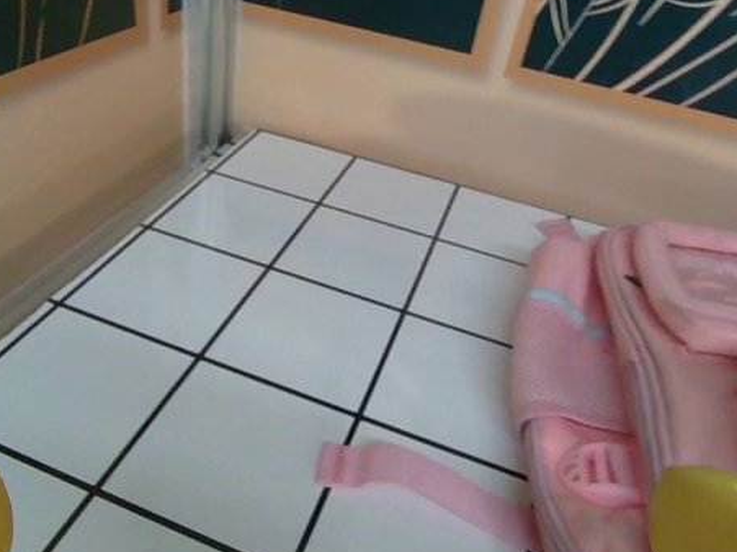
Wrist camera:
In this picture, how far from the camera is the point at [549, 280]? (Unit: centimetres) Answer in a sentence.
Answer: The point at [549, 280] is at a depth of 41 cm.
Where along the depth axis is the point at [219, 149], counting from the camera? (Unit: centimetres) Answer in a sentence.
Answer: The point at [219, 149] lies at roughly 62 cm from the camera.
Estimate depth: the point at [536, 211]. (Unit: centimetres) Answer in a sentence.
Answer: The range from the camera to the point at [536, 211] is 58 cm.
